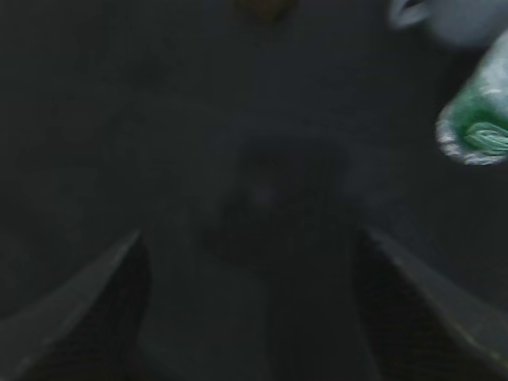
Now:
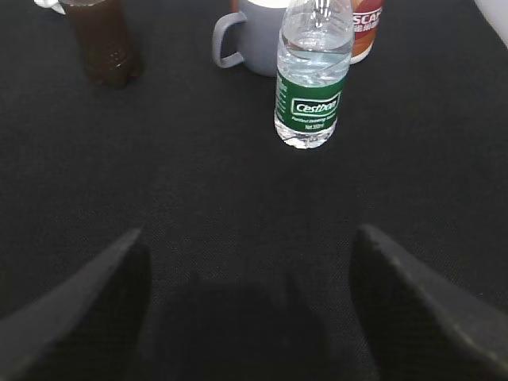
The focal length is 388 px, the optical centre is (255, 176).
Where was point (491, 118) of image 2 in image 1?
out of view
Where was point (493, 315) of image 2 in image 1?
on the gripper
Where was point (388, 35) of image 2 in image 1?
out of view
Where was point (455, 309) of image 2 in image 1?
on the gripper
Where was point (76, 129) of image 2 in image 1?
[214, 98]
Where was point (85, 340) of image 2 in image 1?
on the gripper
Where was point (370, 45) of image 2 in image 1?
out of view
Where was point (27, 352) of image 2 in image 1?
on the gripper
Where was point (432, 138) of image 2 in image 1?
out of view
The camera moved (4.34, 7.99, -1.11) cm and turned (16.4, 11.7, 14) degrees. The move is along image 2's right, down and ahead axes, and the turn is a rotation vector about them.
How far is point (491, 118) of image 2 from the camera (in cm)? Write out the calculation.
In image 1: out of view, so can't triangulate
Depth by eye ≈ 30.4 cm
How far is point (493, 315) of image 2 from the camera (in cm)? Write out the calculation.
In image 1: it moves with the camera, so can't triangulate
Depth by eye ≈ 7.3 cm
